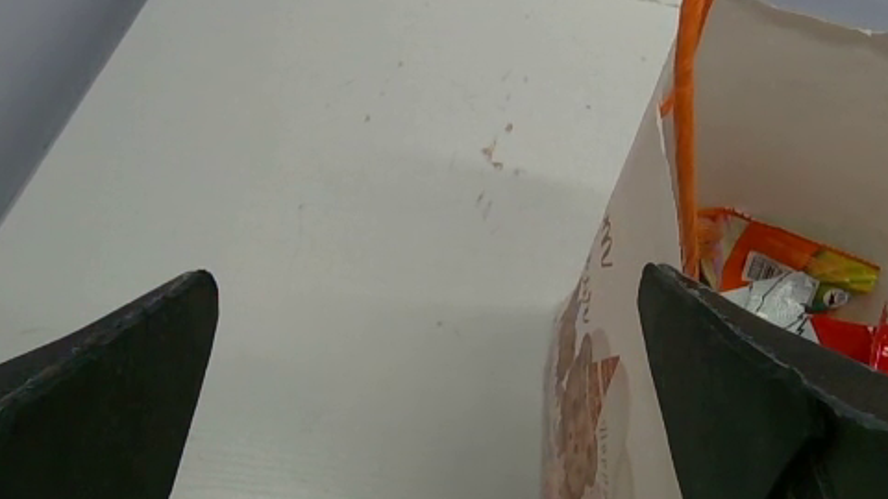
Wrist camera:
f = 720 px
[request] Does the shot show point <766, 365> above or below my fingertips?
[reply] below
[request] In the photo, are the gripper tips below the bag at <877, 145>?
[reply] yes
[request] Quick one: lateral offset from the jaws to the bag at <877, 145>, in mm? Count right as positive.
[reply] 182
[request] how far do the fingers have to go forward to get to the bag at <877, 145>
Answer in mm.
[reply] 125
